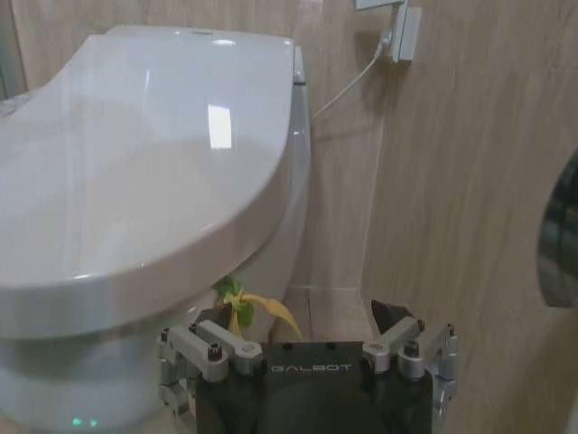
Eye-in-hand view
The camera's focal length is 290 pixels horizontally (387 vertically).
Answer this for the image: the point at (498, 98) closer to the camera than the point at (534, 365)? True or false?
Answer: False.
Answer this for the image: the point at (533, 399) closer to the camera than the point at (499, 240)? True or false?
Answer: True.
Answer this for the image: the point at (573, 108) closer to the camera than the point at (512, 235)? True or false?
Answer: True.
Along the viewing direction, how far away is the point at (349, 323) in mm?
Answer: 830 mm.
